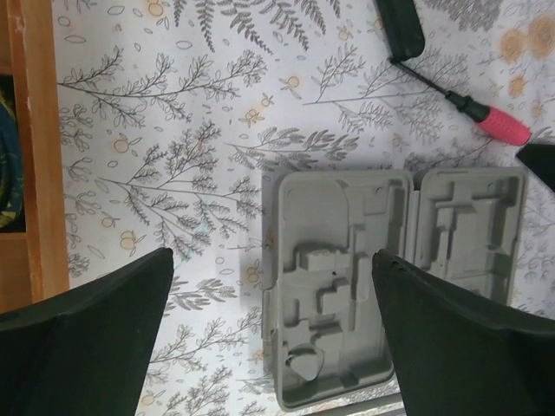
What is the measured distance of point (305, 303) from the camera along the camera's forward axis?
0.944ft

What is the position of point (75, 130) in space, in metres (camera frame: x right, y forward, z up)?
(-0.135, 0.220, 0.054)

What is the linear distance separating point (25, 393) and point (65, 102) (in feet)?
0.672

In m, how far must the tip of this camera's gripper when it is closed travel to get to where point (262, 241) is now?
0.126

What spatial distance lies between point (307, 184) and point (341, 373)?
17.9 centimetres

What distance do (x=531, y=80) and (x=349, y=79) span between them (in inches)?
8.04

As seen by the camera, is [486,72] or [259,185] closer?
[259,185]

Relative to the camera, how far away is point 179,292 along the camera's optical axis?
0.262 m

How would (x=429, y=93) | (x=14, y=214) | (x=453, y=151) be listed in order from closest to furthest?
(x=14, y=214), (x=429, y=93), (x=453, y=151)

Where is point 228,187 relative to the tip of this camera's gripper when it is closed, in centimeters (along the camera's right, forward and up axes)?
(-3.5, 10.9, 3.8)

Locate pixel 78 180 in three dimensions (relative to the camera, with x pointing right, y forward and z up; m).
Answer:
(-0.136, 0.226, 0.022)

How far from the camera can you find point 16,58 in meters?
0.166

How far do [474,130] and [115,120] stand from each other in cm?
31.3

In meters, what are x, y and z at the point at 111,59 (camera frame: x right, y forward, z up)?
(-0.110, 0.219, 0.100)

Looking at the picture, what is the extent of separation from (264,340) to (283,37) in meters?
0.245

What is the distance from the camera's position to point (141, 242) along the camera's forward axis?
0.246 m

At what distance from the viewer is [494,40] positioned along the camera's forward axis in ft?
1.012

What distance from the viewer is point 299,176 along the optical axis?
0.255 meters

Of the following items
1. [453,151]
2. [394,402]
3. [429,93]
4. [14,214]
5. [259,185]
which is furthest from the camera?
[394,402]

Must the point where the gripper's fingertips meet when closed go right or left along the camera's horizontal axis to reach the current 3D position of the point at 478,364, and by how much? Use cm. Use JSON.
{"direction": "right", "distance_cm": 4.6}

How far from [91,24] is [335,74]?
0.173 metres

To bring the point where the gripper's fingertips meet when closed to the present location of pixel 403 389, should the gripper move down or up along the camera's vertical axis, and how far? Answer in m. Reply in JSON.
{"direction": "down", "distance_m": 0.042}

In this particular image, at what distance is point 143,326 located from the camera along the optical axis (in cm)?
11.7

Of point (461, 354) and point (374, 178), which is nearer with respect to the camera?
point (461, 354)

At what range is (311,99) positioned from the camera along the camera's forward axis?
0.266 metres

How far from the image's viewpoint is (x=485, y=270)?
0.348 meters

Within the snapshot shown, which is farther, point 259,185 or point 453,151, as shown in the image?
point 453,151
